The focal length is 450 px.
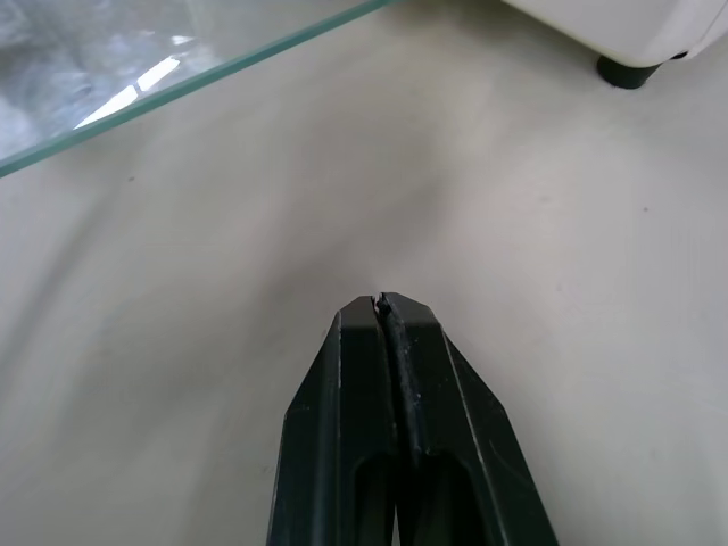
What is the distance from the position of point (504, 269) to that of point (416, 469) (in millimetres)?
69

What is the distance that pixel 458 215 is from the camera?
0.124 metres

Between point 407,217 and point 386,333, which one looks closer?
point 386,333

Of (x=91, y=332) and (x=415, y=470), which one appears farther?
(x=91, y=332)

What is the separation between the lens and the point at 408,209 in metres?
0.125

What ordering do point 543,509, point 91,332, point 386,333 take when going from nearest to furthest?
point 543,509
point 386,333
point 91,332

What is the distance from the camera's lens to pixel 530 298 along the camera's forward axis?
11.1 centimetres

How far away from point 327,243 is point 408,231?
0.022m

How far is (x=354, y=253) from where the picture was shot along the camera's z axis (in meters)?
0.117

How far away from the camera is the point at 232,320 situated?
0.107 metres

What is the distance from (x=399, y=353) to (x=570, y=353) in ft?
0.176

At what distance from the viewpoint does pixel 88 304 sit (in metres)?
0.111

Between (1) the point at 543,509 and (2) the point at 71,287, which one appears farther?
(2) the point at 71,287

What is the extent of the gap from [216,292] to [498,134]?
0.096m

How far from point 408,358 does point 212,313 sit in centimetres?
5.8

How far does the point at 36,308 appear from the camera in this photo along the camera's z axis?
0.111 metres

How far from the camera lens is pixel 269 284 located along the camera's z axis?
0.367 feet

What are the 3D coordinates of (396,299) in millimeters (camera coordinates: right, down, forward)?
(8, 5, 88)

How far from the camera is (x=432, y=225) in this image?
122mm

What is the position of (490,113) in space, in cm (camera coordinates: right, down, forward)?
(4.3, -5.1, 14.4)

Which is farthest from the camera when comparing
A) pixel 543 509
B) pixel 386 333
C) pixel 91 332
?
pixel 91 332

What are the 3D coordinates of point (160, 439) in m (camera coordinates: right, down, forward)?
(-0.041, 0.035, 0.093)

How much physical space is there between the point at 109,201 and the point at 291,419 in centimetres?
9.4
